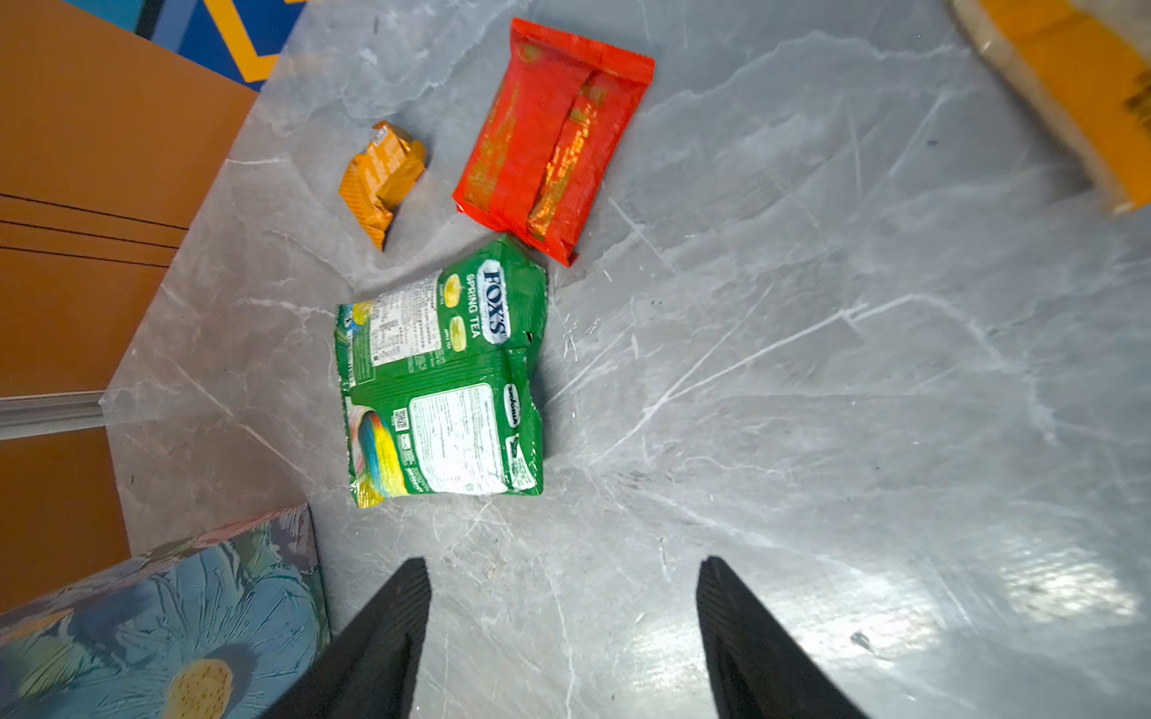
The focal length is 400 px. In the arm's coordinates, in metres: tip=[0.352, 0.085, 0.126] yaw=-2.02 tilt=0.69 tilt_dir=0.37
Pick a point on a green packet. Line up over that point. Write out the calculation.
Green packet: pixel (437, 348)
Spot straight below the gripper: (681, 457)
Error right in the picture ≈ -0.132 m
Error up in the picture ≈ 0.048 m
Picture right, in the arm's axes = (cos(yaw), sin(yaw)) = (cos(-2.02), sin(-2.02)) = (-0.434, -0.901)
Picture up, in the arm's axes = (-sin(yaw), cos(yaw)) = (0.901, -0.434)
Move = error right · picture right + error up · picture up = -0.132 · (-0.434, -0.901) + 0.048 · (0.901, -0.434) = (0.101, 0.098) m
Goal = tip + move = (0.352, 0.085) + (0.101, 0.098) = (0.453, 0.183) m
Length of the move = √(0.101² + 0.098²) = 0.141 m
Lined up already (within 0.02 m)? 0.141 ≥ 0.02, so no
